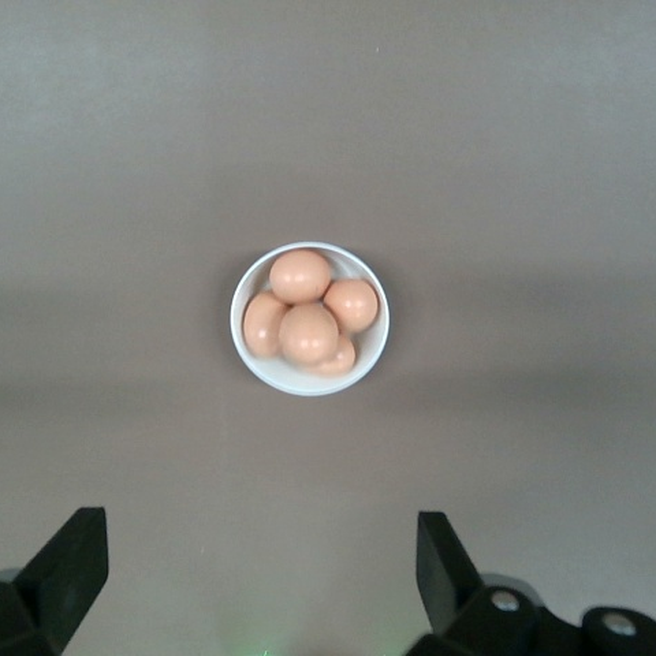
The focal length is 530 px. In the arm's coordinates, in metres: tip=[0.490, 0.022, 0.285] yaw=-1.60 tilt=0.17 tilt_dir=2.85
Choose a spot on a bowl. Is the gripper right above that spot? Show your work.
Bowl: at (284, 376)
Where the gripper would land: (296, 328)
Error right in the picture ≈ -0.012 m
Error up in the picture ≈ -0.048 m
Picture right, in the arm's axes = (cos(yaw), sin(yaw)) = (cos(-1.60), sin(-1.60)) = (-0.029, -1.000)
Picture up, in the arm's axes = (-sin(yaw), cos(yaw)) = (1.000, -0.029)
Move = error right · picture right + error up · picture up = -0.012 · (-0.029, -1.000) + (-0.048) · (1.000, -0.029) = (-0.048, 0.013) m
New position = tip + move = (0.490, 0.022) + (-0.048, 0.013) = (0.442, 0.035) m
Distance to move = √((-0.048)² + 0.013²) = 0.050 m
Lined up (within 0.02 m)? 0.050 ≥ 0.02, so no
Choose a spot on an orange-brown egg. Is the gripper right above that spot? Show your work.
Orange-brown egg: at (265, 310)
Where the gripper would land: (296, 328)
Error right in the picture ≈ -0.024 m
Error up in the picture ≈ 0.006 m
Picture right, in the arm's axes = (cos(yaw), sin(yaw)) = (cos(-1.60), sin(-1.60)) = (-0.029, -1.000)
Picture up, in the arm's axes = (-sin(yaw), cos(yaw)) = (1.000, -0.029)
Move = error right · picture right + error up · picture up = -0.024 · (-0.029, -1.000) + 0.006 · (1.000, -0.029) = (0.007, 0.024) m
New position = tip + move = (0.490, 0.022) + (0.007, 0.024) = (0.497, 0.046) m
Distance to move = √(0.007² + 0.024²) = 0.025 m
Lined up (within 0.02 m)? 0.025 ≥ 0.02, so no
